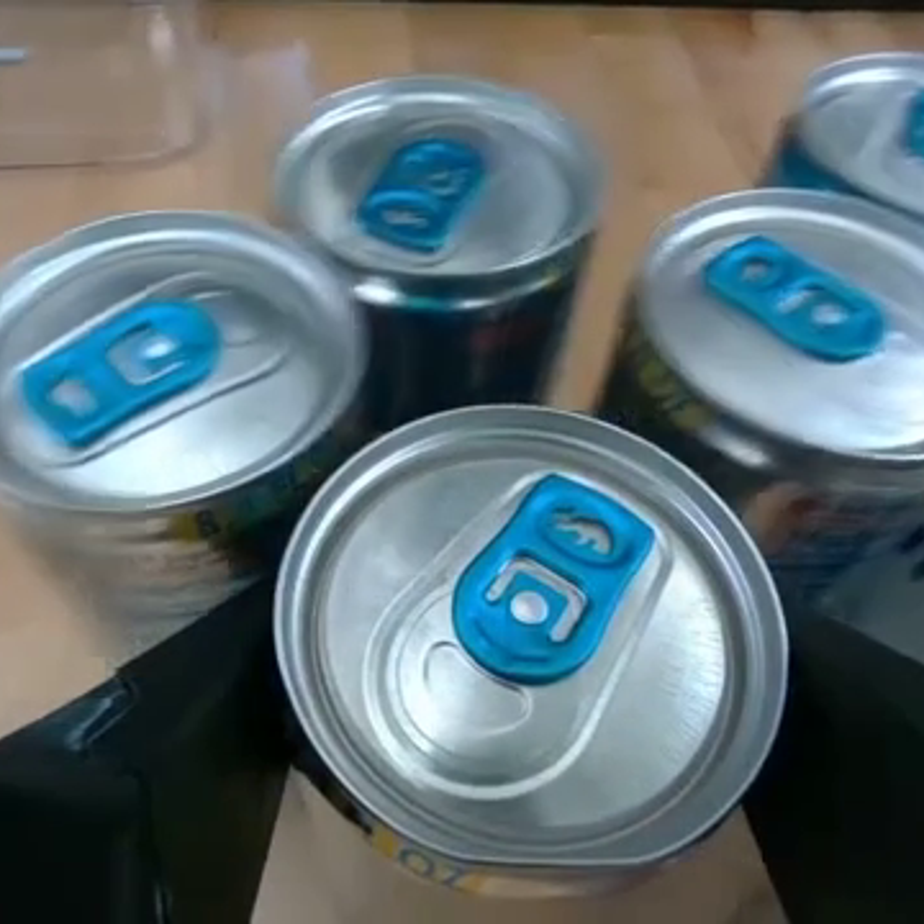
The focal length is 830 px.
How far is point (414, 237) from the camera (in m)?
0.122
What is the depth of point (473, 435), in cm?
9.5
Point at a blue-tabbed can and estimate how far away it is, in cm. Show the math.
Location: (530, 632)
Edges: (275, 651), (786, 651)
Size in the image = 786 - 275 = 511 px
Real size ≈ 5.1 cm
Distance = focal length * real size / size in the image = 830 * 5.1 / 511 = 8.3 cm
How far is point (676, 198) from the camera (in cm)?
34.7
